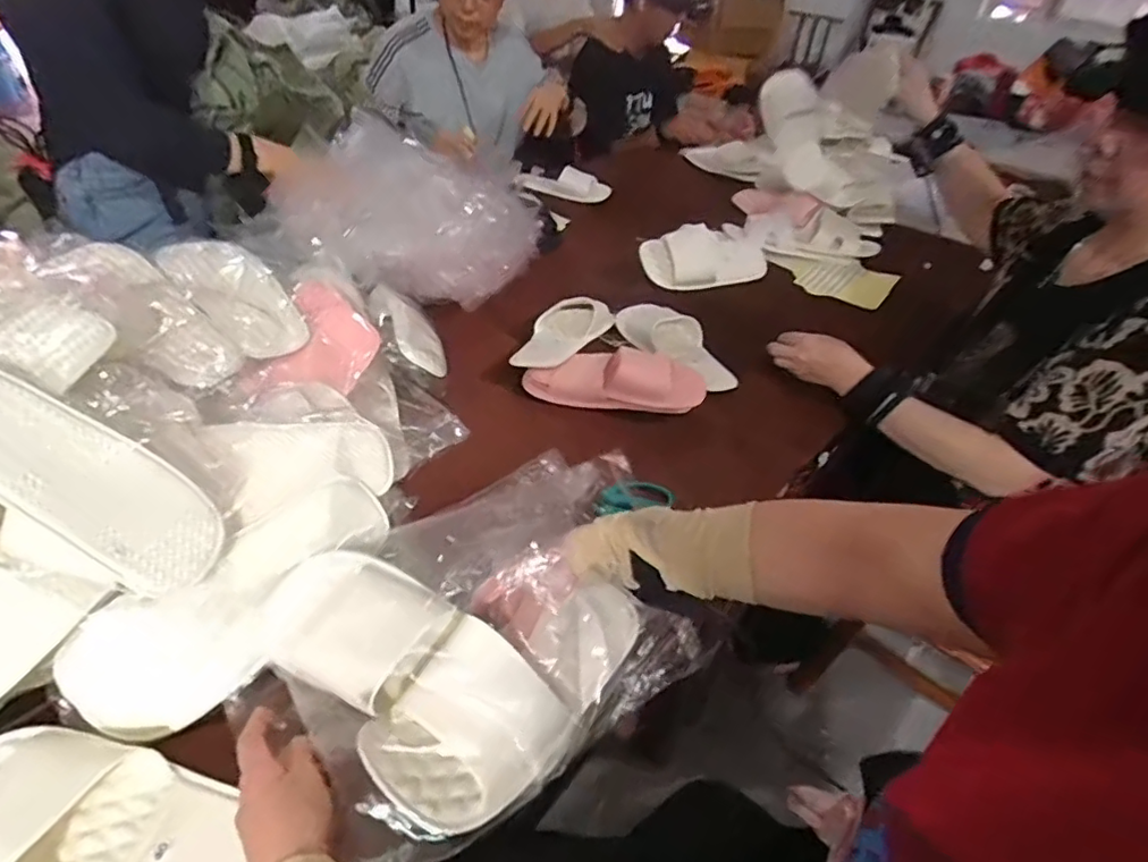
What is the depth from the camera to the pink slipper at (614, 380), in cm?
87.7
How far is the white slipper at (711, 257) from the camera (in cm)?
120.0
